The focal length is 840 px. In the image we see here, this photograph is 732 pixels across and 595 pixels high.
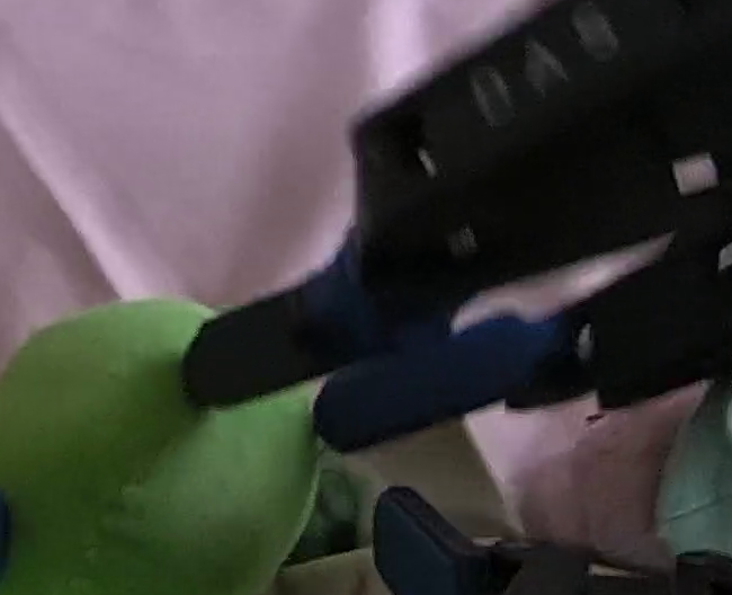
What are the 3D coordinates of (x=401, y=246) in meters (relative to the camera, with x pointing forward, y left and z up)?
(0.117, -0.005, 0.007)

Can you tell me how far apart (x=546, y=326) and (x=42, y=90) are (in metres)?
0.202

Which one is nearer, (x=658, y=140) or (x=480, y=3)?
(x=658, y=140)

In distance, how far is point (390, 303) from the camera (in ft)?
0.436

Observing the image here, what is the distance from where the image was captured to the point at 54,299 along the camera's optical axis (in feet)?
0.781

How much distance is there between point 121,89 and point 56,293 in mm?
87

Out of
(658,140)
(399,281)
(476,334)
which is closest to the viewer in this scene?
(658,140)

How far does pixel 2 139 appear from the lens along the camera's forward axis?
26.4 cm

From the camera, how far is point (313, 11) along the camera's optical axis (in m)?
0.320

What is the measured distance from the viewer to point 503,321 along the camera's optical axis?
0.569 feet

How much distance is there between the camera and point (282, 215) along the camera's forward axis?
26.8 centimetres

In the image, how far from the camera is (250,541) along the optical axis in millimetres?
161

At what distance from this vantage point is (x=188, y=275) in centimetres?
25.0

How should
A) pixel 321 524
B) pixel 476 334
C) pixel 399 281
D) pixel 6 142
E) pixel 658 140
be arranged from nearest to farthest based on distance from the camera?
pixel 658 140, pixel 399 281, pixel 476 334, pixel 321 524, pixel 6 142

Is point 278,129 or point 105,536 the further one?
point 278,129

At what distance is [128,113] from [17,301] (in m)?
0.082

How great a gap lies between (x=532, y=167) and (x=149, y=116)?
0.676 ft

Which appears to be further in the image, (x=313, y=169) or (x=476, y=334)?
(x=313, y=169)

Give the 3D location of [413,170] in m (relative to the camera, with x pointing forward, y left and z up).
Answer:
(0.111, -0.007, 0.017)

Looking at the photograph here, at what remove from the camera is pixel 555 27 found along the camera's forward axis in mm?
96

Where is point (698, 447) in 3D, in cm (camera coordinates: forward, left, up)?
(17.7, -7.6, -3.3)

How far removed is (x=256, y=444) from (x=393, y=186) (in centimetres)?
7.5

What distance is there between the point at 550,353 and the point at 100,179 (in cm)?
16.3
